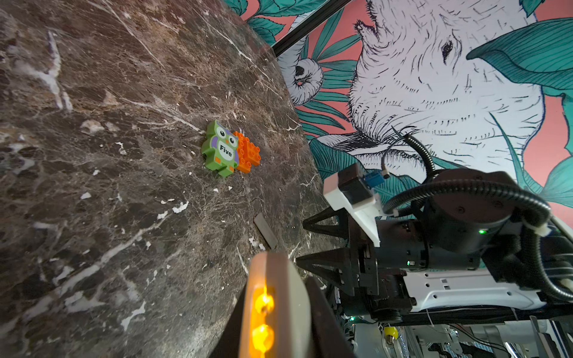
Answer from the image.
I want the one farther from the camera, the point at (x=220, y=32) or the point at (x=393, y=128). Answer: the point at (x=393, y=128)
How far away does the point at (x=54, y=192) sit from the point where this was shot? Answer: 5.6 inches
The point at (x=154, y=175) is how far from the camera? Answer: 8.2 inches
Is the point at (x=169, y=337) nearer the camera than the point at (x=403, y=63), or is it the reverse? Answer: the point at (x=169, y=337)
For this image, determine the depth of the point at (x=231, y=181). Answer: 12.0 inches
